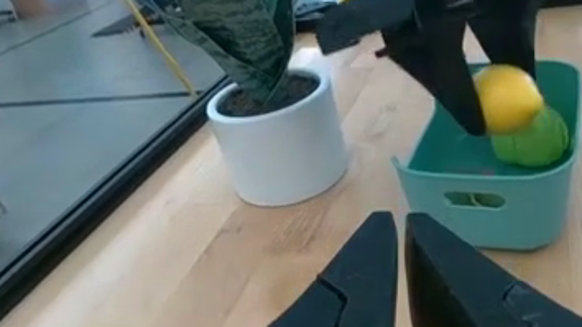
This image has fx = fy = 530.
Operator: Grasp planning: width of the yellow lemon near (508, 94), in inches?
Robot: Around 1.3 inches, I'd say.
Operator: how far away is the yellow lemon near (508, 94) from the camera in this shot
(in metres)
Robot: I'd estimate 0.311 metres.
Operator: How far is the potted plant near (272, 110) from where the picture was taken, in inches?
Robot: 15.4 inches from the camera.
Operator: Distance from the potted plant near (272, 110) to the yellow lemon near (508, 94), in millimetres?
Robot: About 171 millimetres, straight-line.
